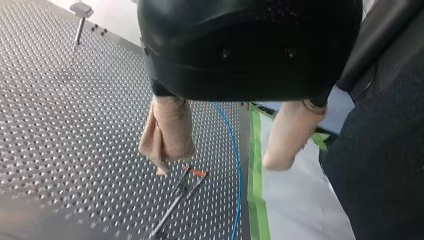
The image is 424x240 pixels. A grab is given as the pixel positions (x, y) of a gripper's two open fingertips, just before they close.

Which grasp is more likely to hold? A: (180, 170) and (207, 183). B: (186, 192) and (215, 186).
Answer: A

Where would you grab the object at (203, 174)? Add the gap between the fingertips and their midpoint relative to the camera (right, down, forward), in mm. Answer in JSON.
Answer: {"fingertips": [[178, 169], [208, 184]], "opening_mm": 72, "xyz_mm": [-48, 104, 662]}

